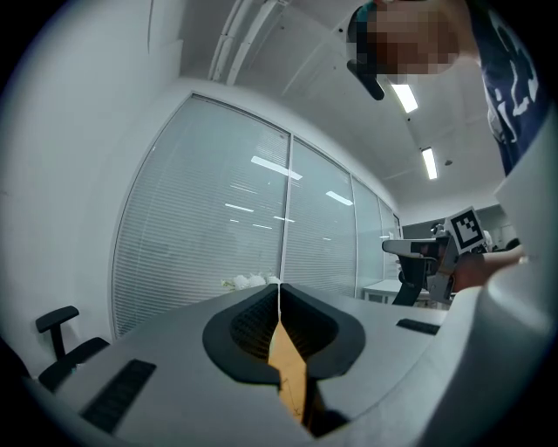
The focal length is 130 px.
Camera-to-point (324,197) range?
129.9 centimetres
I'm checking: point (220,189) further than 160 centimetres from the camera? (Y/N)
N
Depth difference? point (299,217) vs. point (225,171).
24.7 centimetres
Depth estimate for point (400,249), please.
18.0 centimetres
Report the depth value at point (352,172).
172.4 centimetres
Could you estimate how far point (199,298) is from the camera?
63.2 centimetres
